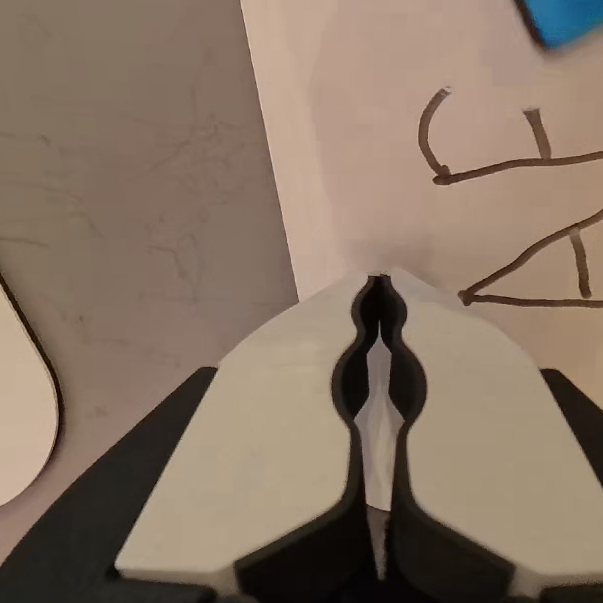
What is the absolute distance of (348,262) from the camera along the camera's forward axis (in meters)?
0.146

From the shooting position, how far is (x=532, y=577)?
57 mm

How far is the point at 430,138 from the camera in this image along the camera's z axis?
141mm

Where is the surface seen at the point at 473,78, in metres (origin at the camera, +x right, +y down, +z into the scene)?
(0.047, -0.058, 0.138)

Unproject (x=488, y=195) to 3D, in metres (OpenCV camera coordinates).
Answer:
(0.052, -0.028, 0.140)

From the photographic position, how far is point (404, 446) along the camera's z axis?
77 mm

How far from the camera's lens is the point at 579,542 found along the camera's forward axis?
0.060m

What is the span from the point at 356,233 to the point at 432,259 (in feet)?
0.072

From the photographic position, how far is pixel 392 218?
0.472 feet

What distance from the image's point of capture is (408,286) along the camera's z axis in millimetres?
117

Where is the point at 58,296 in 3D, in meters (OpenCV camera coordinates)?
(-0.062, -0.001, 0.156)

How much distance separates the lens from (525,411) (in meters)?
0.080

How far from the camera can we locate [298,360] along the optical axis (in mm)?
97
